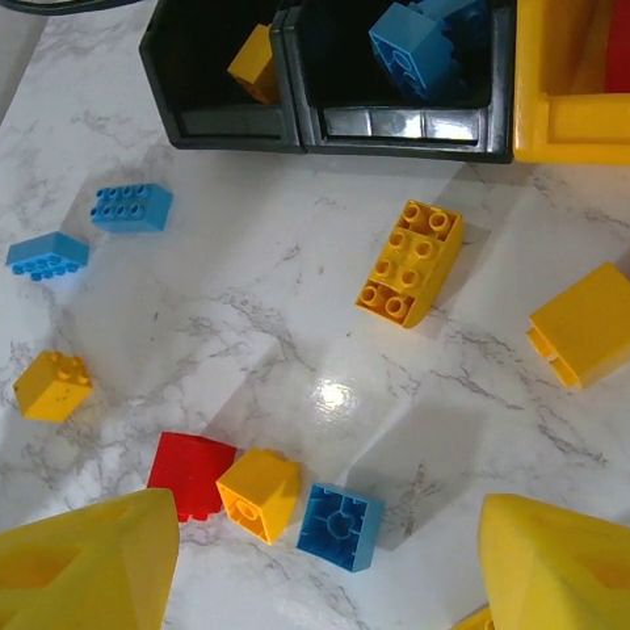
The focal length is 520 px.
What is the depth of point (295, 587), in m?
0.263
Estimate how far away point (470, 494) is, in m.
0.236
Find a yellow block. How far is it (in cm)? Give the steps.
Location: (399, 292)
Edge pixels: (386, 317), (442, 210)
Apparent size = sqrt((442 - 386)^2 + (317 - 210)^2) = 121 px
True size: about 6.1 cm
Distance = focal length * true size / apparent size = 520 * 6.1 / 121 = 26.2 cm
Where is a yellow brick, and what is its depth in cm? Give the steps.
Location: (55, 383)
Edge pixels: (26, 416), (79, 357)
Apparent size = sqrt((79 - 26)^2 + (416 - 357)^2) = 79 px
True size: about 5.4 cm
Distance = focal length * true size / apparent size = 520 * 5.4 / 79 = 35.5 cm
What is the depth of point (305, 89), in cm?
28.0
